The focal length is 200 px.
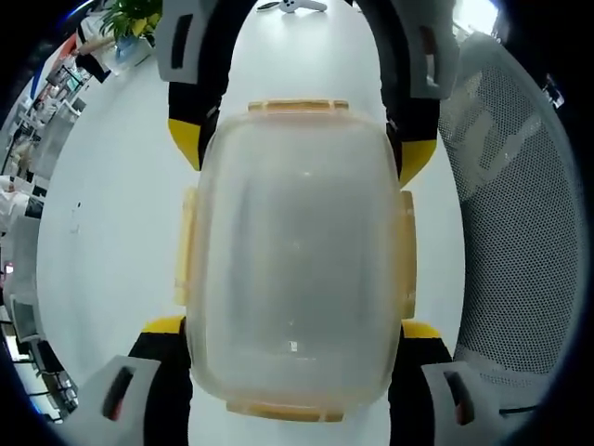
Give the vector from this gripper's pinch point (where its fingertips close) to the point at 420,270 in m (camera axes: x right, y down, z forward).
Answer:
(0.115, -0.014, 0.022)

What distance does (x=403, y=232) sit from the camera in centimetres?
8.5

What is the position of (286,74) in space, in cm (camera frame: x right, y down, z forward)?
(-1.1, -20.8, 20.3)

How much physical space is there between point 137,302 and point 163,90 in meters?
0.349

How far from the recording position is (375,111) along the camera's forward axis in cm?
18.2

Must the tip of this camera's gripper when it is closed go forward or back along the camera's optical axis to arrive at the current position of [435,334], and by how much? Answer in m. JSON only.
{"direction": "back", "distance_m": 0.056}

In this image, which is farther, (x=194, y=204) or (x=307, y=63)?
(x=307, y=63)

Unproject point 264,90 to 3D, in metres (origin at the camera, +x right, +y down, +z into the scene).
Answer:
(-0.037, -0.173, 0.198)

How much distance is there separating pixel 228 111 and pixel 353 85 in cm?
15.9

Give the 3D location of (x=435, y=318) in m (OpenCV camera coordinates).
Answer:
(0.133, 0.083, 0.136)

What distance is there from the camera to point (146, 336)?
0.200 ft

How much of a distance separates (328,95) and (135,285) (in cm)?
31.2

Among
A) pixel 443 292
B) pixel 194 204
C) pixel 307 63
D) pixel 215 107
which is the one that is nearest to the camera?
pixel 215 107

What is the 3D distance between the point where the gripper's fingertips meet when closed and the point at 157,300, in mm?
144

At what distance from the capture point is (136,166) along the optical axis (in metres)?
0.194

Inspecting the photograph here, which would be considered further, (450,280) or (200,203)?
(450,280)

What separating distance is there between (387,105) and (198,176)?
178 millimetres

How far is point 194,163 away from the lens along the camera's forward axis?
0.350 ft

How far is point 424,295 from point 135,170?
0.366 meters

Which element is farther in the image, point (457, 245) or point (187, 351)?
point (457, 245)

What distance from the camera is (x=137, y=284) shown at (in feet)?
0.531

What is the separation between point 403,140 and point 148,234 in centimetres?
23.6

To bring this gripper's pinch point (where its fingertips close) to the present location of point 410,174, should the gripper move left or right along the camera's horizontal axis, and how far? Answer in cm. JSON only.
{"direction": "right", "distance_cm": 6.8}

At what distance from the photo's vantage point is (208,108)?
0.075 meters

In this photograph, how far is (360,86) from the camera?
192 millimetres

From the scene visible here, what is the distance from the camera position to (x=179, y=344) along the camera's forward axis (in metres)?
0.067

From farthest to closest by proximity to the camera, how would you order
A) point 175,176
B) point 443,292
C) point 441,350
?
point 175,176 → point 443,292 → point 441,350
